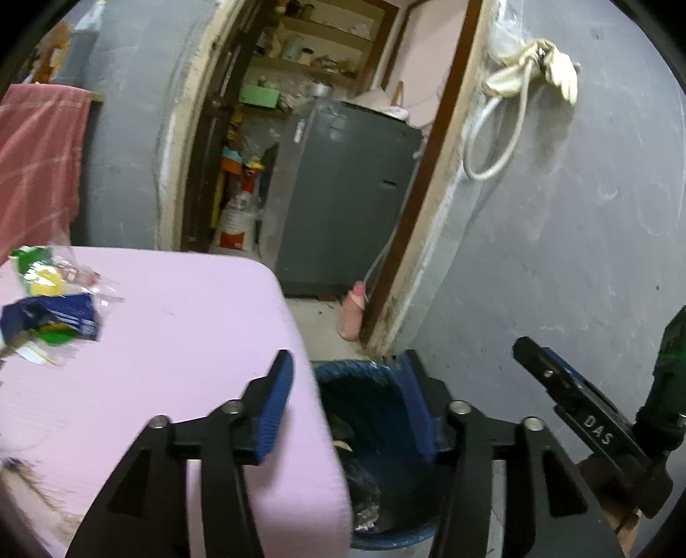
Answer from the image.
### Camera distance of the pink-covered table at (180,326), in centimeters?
18.5

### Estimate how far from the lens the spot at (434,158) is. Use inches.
26.9

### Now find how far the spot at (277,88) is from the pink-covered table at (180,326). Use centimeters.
178.2

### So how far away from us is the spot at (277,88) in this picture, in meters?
1.314

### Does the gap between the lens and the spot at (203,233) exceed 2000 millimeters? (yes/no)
no

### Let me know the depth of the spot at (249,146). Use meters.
1.416

